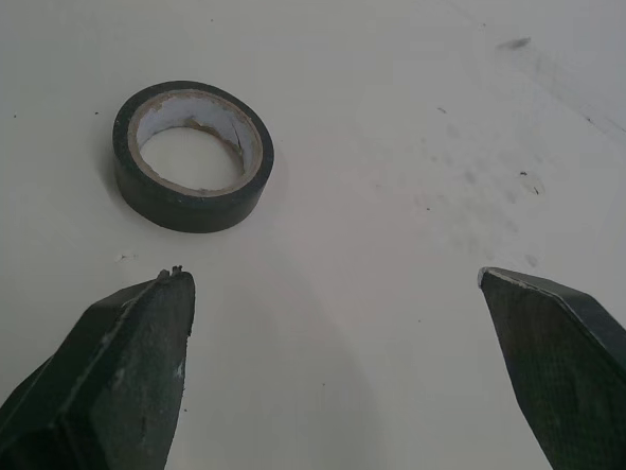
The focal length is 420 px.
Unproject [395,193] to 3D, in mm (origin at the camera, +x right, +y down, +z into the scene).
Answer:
(35, -18, 180)

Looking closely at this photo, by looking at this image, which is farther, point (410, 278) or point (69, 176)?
point (410, 278)

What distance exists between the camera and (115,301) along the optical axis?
7.2cm

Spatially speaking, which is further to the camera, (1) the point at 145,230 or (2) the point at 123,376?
(1) the point at 145,230

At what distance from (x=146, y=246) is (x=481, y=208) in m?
0.149

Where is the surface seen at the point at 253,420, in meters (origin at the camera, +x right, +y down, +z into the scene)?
(-0.016, 0.051, 0.114)

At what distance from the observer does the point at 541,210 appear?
0.213 meters

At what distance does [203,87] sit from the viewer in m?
0.145

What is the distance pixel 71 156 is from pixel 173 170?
0.104 feet

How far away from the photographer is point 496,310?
94mm

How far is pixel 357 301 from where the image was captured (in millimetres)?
146

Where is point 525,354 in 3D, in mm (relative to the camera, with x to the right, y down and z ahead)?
(42, 24, 82)

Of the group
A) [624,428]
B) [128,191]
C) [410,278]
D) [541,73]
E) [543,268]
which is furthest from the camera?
[541,73]

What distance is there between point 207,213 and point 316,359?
0.186 ft

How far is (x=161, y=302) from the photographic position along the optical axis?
0.078m

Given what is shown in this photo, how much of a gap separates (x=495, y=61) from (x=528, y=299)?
0.233 metres

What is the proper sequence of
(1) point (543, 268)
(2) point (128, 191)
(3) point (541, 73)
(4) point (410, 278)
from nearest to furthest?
(2) point (128, 191) → (4) point (410, 278) → (1) point (543, 268) → (3) point (541, 73)

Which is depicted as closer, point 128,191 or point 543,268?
point 128,191

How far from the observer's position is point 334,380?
0.426 ft

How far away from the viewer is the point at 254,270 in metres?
0.138

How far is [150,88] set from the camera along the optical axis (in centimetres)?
13.8

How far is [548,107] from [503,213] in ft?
0.357

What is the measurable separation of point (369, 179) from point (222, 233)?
7.0cm
